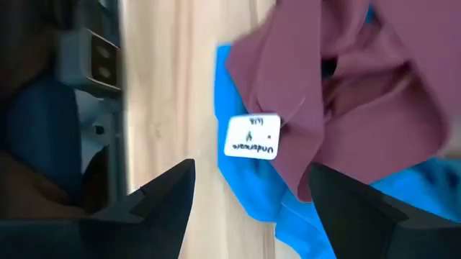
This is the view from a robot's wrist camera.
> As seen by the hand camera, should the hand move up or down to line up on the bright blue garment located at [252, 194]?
Down.
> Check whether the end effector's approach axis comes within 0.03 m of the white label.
Yes.
